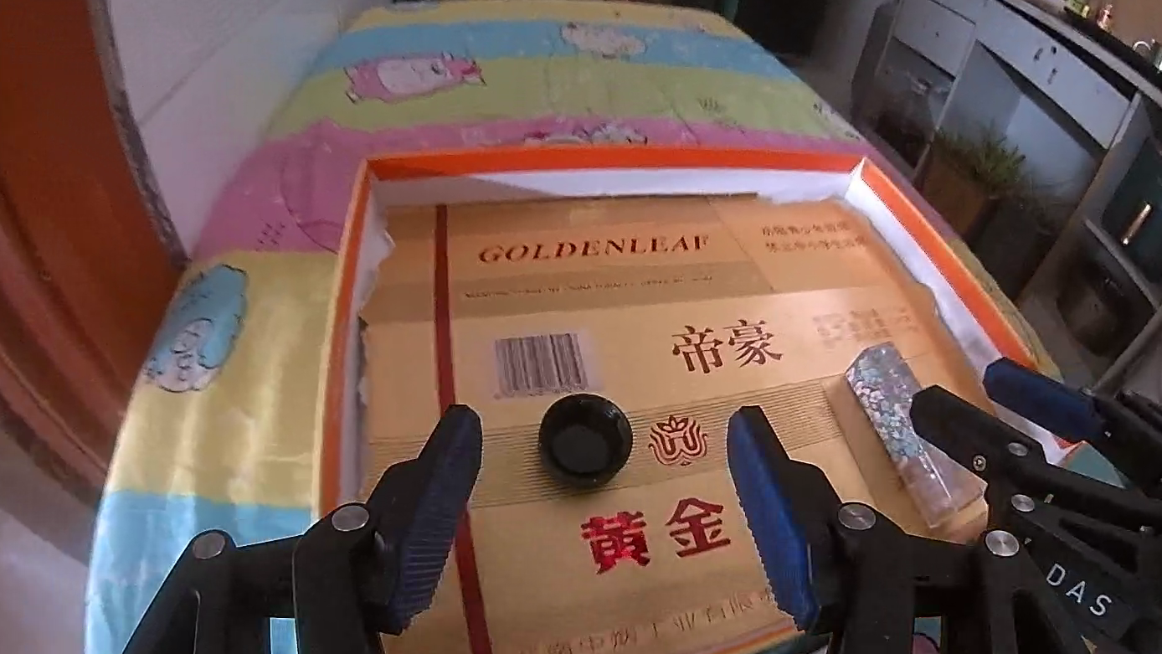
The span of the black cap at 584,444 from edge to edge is 1.2 inches.
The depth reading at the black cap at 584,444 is 6.3 inches.
